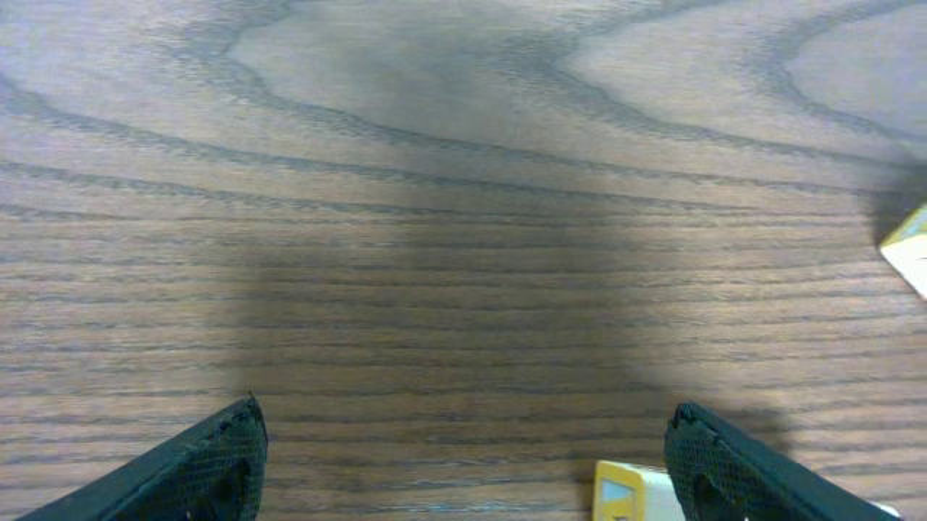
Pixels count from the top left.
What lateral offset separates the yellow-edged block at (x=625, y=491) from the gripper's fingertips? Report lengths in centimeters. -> right by 3.9 cm
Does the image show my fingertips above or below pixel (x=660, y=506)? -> above
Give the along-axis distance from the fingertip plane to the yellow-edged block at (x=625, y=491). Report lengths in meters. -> 0.006 m
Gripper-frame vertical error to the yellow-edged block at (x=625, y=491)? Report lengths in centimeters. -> down by 2.7 cm
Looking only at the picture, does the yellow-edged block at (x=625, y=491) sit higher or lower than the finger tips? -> lower
